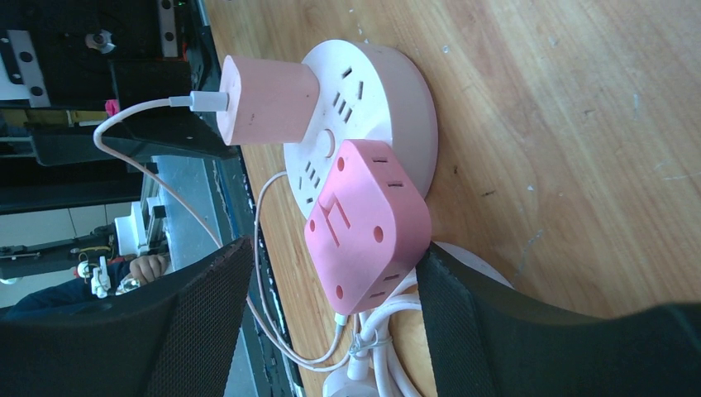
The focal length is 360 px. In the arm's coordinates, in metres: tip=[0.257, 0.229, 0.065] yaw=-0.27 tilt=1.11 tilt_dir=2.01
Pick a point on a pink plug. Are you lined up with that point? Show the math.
Pink plug: pixel (369, 222)
Going straight down, the gripper lands at: (336, 242)
Error right in the image ≈ 0.022 m
Error up in the image ≈ 0.012 m
Image right, in the arm's axes = (cos(yaw), sin(yaw)) = (cos(-0.27), sin(-0.27)) = (0.964, -0.267)
Image up, in the arm's axes = (-sin(yaw), cos(yaw)) = (0.267, 0.964)
Move = error right · image right + error up · image up = 0.022 · (0.964, -0.267) + 0.012 · (0.267, 0.964) = (0.024, 0.006) m
New position = tip + move = (0.257, 0.229) + (0.024, 0.006) = (0.281, 0.235) m
Distance to move = √(0.024² + 0.006²) = 0.025 m
Lined up (within 0.02 m)? 0.025 ≥ 0.02, so no
